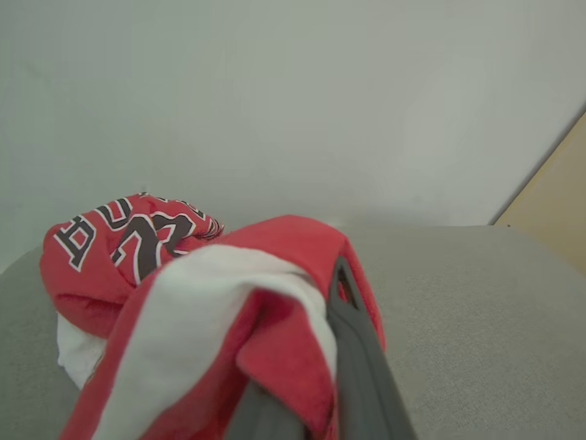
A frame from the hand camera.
From the lens, the surface at (137, 57) is about 0.44m away.
In this image, the depth of the surface at (542, 88) is roughly 0.68m.
The distance from the camera to the surface at (247, 168) is 0.59m.
Of the surface at (99, 121) and the surface at (424, 415), the one with the larger depth is the surface at (99, 121).
The distance from the camera to the surface at (437, 300) is 0.37m.
Measured in 3D, the distance from the surface at (99, 121) to the surface at (542, 88) is 0.93m.
The distance of the surface at (477, 220) from the surface at (247, 168) is about 0.82m.
